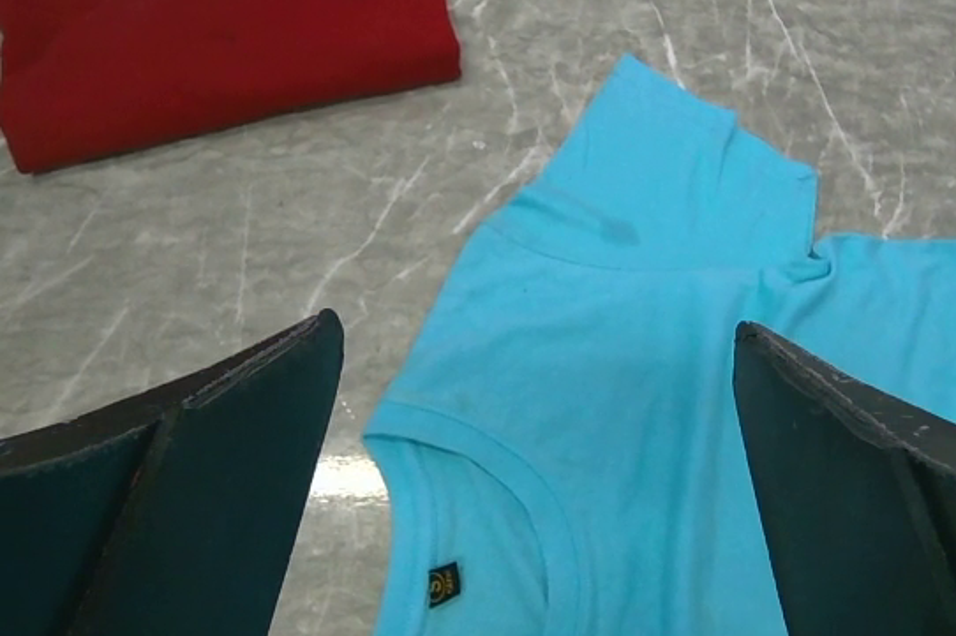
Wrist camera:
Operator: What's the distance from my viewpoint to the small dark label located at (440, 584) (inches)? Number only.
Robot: 13.0
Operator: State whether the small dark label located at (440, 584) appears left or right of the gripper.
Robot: left
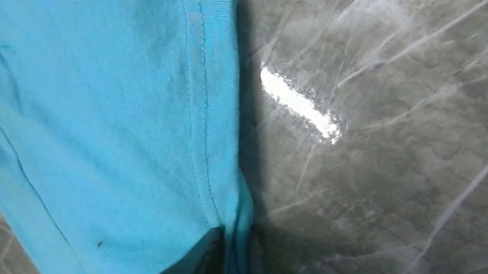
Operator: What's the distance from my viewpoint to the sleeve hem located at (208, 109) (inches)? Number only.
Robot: 5.1
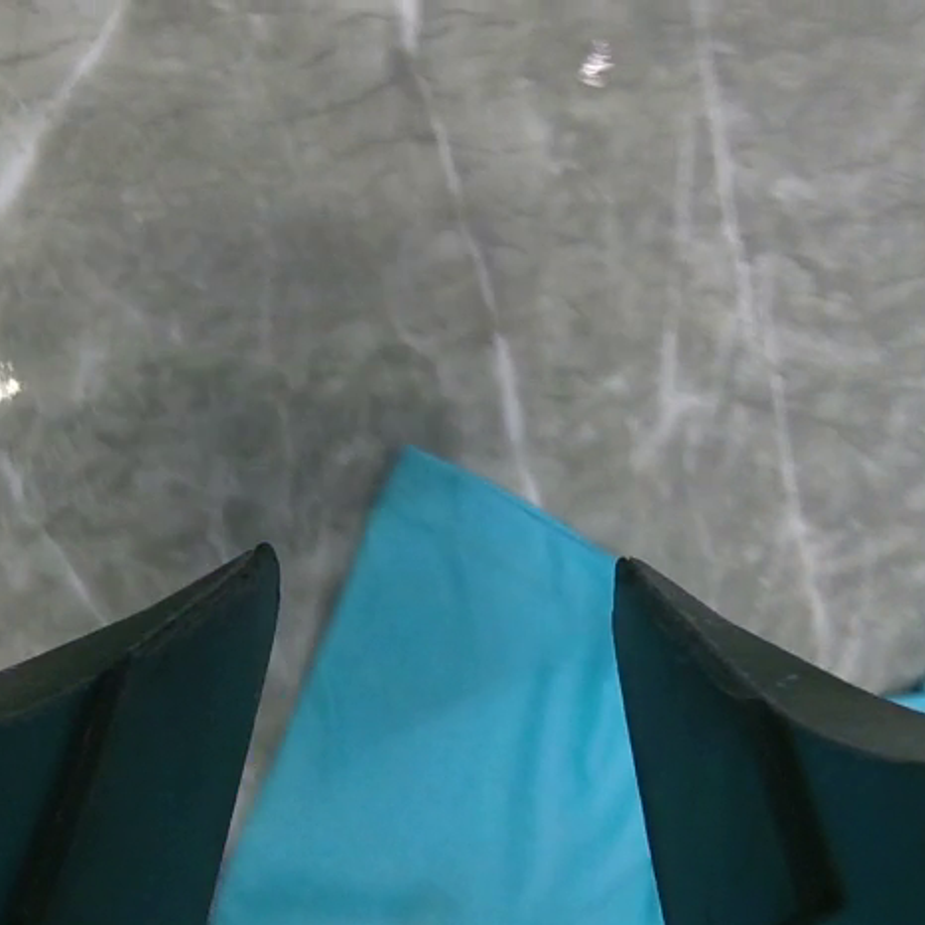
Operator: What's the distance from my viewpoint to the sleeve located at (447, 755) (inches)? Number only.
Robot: 9.3
